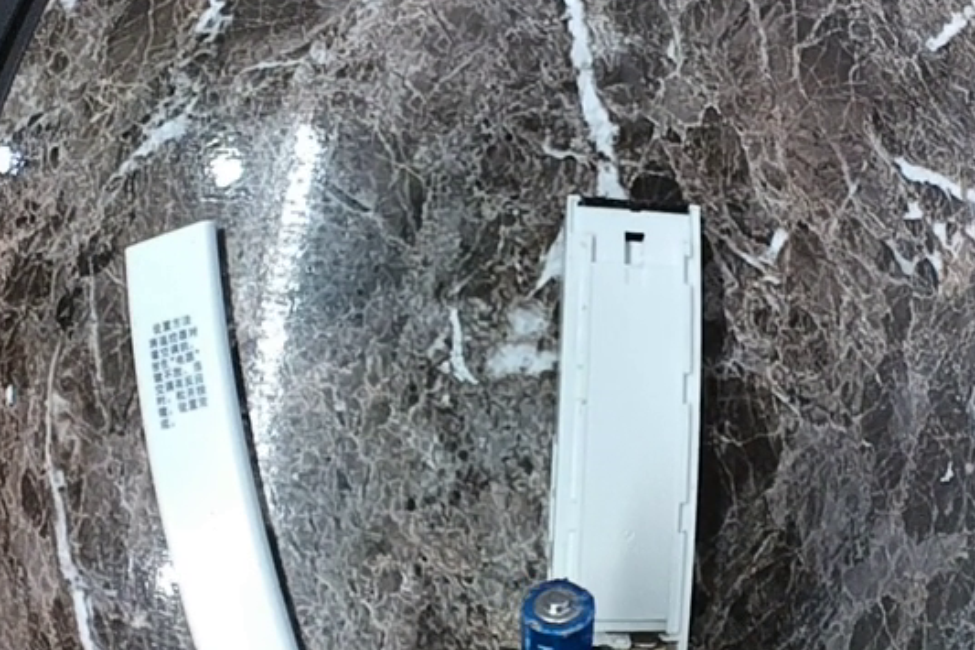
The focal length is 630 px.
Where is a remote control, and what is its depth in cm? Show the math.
Position in the image: (624, 409)
Endpoints: (550, 483), (695, 490)
Span in pixels = sqrt((695 - 550)^2 + (490 - 483)^2) = 145 px
Actual span ≈ 2.9 cm
Distance = focal length * actual span / span in pixels = 630 * 2.9 / 145 = 12.6 cm
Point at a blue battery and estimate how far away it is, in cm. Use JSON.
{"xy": [555, 647], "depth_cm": 7.8}
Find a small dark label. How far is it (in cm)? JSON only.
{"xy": [178, 368], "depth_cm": 13.6}
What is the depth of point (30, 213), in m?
0.145
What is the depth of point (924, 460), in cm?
14.9
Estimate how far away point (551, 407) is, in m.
0.146
